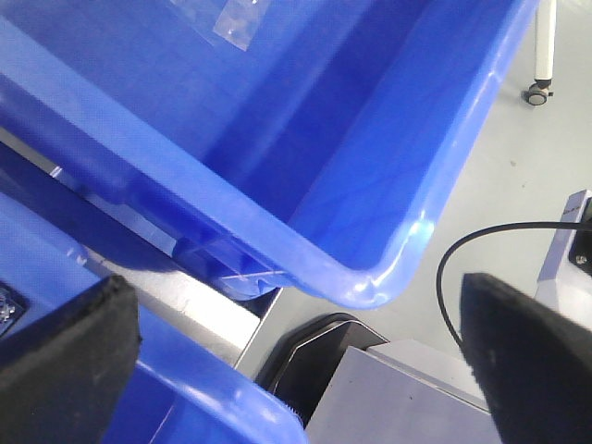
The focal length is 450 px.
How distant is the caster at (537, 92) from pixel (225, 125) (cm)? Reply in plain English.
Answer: Close to 167.9 centimetres.
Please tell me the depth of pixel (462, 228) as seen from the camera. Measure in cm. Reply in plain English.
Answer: 144.2 centimetres from the camera.
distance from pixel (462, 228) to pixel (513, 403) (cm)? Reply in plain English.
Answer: It comes to 143.9 centimetres.
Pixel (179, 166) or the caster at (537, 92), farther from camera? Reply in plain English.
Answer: The caster at (537, 92) is farther.
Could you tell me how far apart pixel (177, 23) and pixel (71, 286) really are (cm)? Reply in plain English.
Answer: ~25.0 centimetres
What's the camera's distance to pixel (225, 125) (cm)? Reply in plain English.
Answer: Looks like 33.5 centimetres.
